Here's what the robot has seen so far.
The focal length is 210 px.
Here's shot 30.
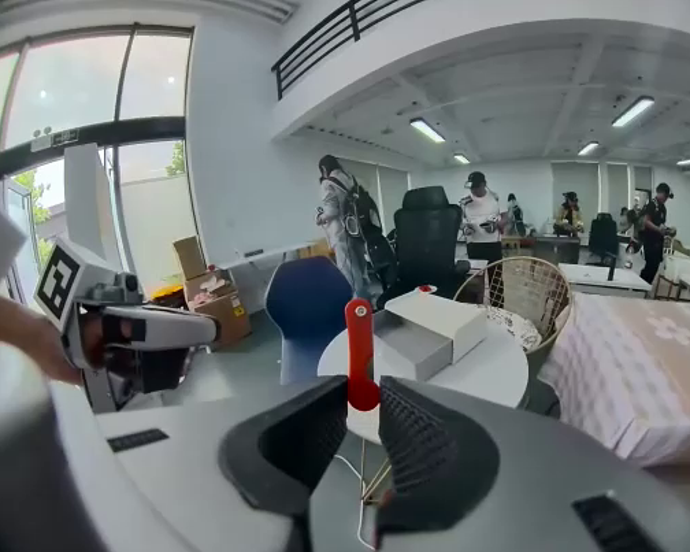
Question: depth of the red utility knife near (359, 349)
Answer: Looks like 0.11 meters.

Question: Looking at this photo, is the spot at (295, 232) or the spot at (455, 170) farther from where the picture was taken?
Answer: The spot at (455, 170) is more distant.

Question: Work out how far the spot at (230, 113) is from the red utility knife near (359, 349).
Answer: Estimated: 3.50 meters.

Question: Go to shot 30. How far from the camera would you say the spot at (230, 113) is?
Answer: Somewhere near 2.25 meters.

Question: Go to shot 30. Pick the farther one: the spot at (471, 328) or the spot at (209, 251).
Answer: Looks like the spot at (209, 251).

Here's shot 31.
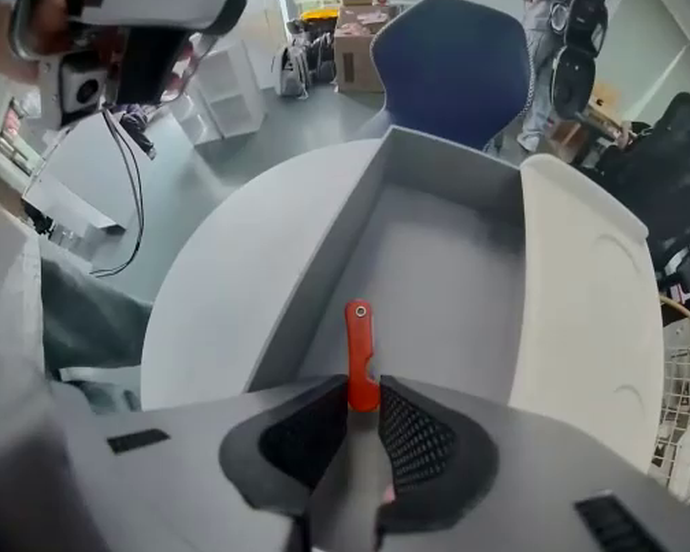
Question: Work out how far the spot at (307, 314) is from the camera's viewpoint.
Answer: 0.11 meters, roughly.

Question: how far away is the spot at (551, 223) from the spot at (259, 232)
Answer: Looks like 0.22 meters.

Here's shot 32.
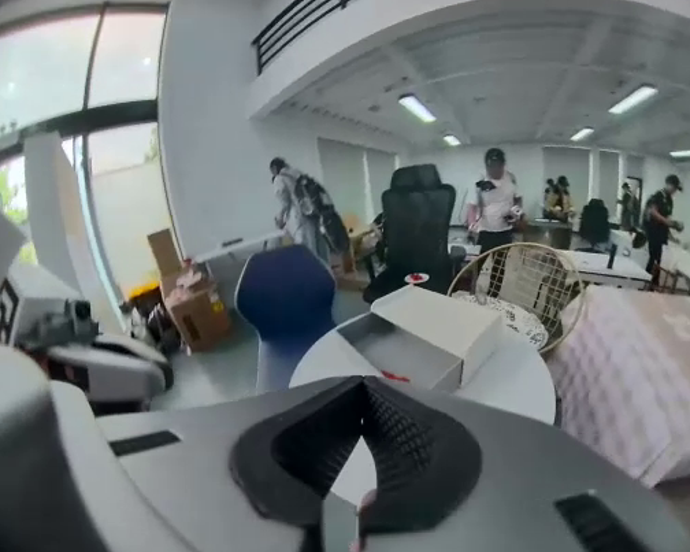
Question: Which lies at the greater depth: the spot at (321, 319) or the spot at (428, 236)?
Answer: Farther: the spot at (428, 236)

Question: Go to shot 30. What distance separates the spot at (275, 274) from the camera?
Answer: Close to 1.05 meters.

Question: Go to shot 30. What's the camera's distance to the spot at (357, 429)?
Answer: About 0.29 meters from the camera.

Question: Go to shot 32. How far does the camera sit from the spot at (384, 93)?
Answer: Roughly 2.53 meters from the viewpoint.

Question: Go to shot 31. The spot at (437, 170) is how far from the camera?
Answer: The camera is 0.14 meters from the spot at (437, 170).

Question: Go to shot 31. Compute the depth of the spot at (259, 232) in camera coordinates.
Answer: 0.18 meters from the camera.

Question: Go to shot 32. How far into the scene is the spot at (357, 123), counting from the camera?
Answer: It's roughly 3.79 meters from the lens.

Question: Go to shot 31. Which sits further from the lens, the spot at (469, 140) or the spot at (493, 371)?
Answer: the spot at (469, 140)

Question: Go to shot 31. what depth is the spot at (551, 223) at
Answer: It's about 0.08 meters away.

